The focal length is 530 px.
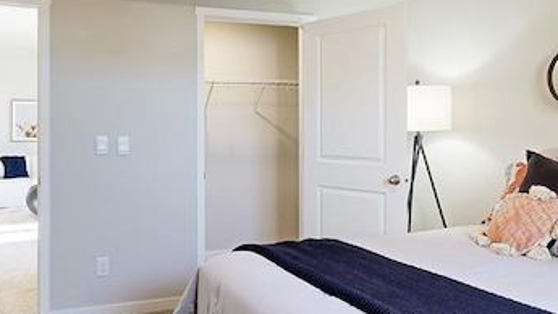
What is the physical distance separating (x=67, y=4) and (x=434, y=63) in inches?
97.9

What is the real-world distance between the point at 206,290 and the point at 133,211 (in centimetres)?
129

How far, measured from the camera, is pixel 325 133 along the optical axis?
3697mm

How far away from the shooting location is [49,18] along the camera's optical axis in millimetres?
2981

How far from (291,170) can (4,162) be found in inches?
183

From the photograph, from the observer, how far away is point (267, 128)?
477 centimetres

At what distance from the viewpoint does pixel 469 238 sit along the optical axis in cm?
261

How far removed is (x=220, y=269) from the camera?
7.15 ft

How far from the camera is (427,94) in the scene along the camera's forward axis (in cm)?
348

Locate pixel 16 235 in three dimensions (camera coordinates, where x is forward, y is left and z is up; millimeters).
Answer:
(5406, 2817, -848)

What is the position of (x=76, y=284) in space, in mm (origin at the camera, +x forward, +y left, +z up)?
(3186, 1258, -788)

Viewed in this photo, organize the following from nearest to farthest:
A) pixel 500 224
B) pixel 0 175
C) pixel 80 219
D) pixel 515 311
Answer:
pixel 515 311 < pixel 500 224 < pixel 80 219 < pixel 0 175

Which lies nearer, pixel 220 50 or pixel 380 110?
pixel 380 110

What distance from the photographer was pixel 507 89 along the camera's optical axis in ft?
10.9

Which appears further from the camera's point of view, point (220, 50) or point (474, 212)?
point (220, 50)

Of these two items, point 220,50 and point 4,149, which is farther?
point 4,149

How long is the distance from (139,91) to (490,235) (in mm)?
2117

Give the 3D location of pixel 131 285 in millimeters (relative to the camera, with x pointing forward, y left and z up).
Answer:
(3348, 952, -825)

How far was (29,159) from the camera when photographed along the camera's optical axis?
24.7ft

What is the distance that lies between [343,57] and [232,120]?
4.65ft

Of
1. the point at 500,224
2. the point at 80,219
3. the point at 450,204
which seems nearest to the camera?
the point at 500,224

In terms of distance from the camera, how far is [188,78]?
3413 millimetres

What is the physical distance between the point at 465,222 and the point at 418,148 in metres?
0.57
